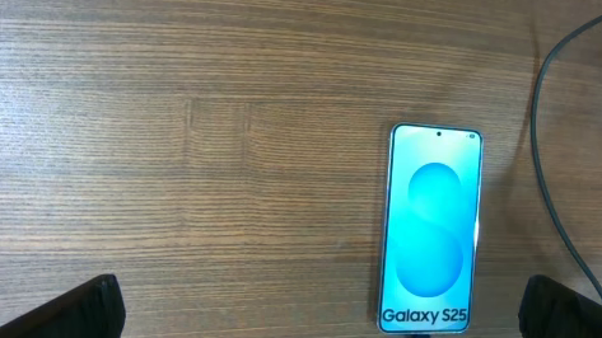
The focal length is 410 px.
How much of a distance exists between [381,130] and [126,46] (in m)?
0.174

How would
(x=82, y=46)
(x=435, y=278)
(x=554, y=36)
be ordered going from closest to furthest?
(x=82, y=46), (x=435, y=278), (x=554, y=36)

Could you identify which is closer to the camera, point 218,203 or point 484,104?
point 218,203

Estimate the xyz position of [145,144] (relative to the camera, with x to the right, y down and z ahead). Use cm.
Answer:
(-9.6, -1.6, 26.3)

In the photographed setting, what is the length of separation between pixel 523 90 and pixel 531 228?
107mm

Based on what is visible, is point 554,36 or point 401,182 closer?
point 401,182

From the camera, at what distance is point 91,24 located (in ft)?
0.838

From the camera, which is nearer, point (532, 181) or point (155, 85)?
point (155, 85)

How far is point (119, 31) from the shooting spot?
258 mm

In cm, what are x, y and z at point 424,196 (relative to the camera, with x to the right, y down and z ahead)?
(8.7, 1.9, 28.6)

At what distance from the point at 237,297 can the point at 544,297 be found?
0.721 feet

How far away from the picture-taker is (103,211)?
0.260 meters

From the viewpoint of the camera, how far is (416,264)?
287 millimetres

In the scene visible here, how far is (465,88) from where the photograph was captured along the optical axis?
29.8 centimetres

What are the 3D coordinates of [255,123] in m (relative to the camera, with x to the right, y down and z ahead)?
(-0.030, -0.030, 0.274)

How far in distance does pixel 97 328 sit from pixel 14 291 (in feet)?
0.694

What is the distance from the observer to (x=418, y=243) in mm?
287

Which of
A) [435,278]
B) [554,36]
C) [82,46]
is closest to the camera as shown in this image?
[82,46]

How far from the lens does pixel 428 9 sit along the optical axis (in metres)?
0.291

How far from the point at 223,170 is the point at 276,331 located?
0.369 ft

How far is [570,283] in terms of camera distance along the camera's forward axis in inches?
12.56

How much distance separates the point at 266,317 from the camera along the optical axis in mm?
279

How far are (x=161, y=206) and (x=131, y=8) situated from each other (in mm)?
125
